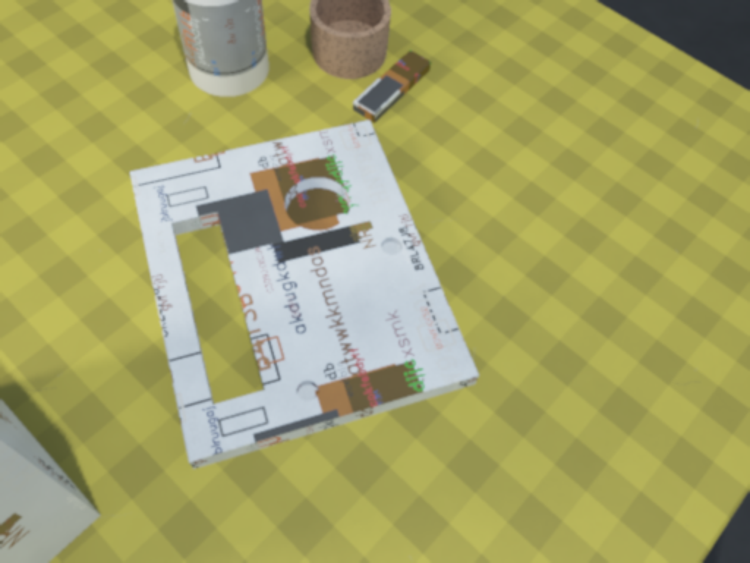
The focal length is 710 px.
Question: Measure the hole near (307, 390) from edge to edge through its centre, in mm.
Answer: 9

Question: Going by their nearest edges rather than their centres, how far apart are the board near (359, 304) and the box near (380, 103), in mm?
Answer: 7

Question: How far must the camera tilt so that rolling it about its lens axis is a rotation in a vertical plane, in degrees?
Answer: 60

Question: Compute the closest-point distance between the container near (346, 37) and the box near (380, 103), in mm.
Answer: 9

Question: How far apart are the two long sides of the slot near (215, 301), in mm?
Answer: 23

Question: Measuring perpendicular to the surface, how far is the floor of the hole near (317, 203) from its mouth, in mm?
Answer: 8

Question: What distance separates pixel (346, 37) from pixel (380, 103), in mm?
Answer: 40

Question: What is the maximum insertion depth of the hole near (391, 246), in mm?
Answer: 4

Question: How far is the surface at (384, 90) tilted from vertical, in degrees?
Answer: 89

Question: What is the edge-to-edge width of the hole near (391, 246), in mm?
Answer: 10

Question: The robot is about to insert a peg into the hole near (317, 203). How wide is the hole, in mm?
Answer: 33

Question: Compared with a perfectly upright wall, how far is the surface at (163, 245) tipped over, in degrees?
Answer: 90

